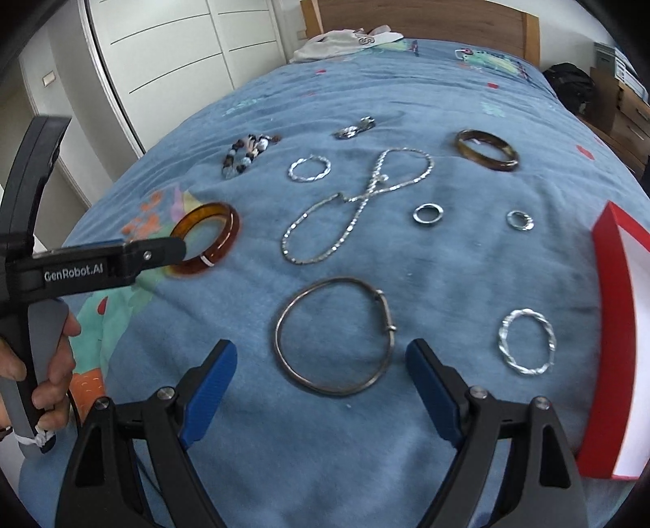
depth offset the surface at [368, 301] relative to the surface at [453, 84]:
-10.0 inches
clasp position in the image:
[391, 328]
